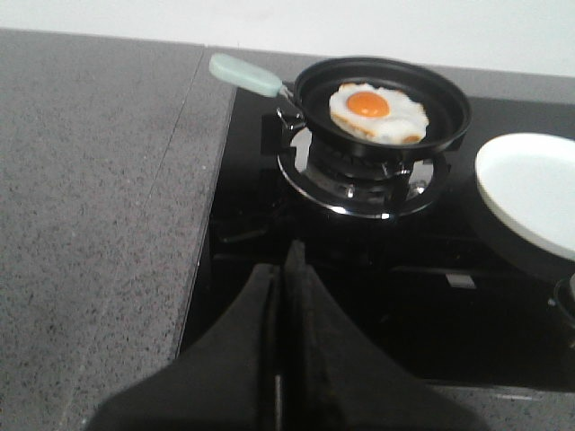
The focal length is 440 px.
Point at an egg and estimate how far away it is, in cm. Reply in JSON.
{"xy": [380, 116], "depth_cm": 40.8}
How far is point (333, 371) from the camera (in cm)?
6.8
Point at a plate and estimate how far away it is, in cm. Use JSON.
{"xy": [524, 170], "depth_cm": 48.1}
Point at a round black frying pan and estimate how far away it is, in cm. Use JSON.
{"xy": [446, 103], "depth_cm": 43.6}
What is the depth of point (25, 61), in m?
0.591
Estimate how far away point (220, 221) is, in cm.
39.6
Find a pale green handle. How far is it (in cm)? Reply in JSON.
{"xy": [230, 69], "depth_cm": 37.0}
